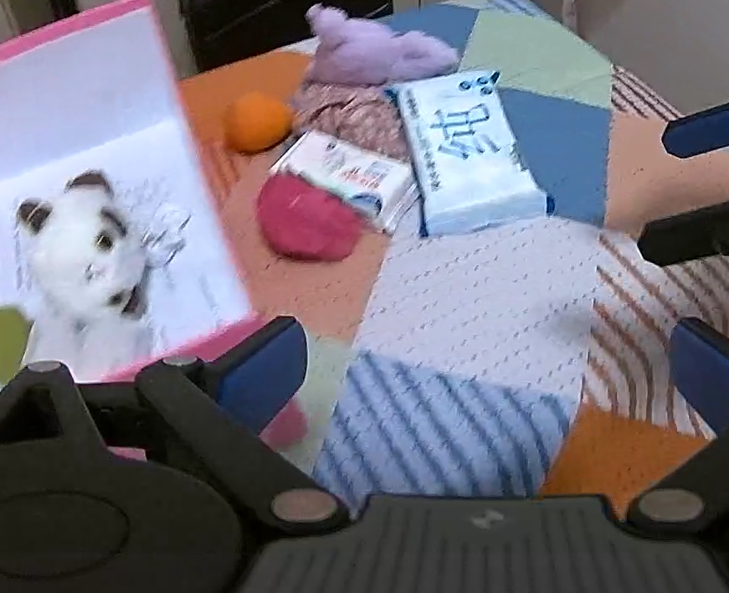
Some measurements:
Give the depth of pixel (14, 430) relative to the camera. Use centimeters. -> 8.2 cm.
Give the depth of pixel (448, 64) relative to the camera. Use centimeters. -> 41.7 cm.
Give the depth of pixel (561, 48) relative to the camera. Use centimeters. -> 47.4 cm.
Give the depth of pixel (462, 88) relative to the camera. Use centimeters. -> 39.7 cm.
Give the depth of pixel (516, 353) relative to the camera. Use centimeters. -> 31.9 cm.
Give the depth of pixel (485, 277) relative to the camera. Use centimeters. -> 35.0 cm.
